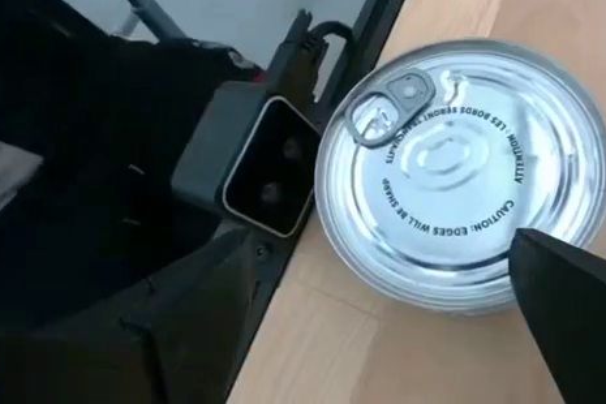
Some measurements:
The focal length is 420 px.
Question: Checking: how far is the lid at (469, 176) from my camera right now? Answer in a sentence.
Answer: I'd say 0.111 m.

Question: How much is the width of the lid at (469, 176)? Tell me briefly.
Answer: The lid at (469, 176): about 0.077 m.

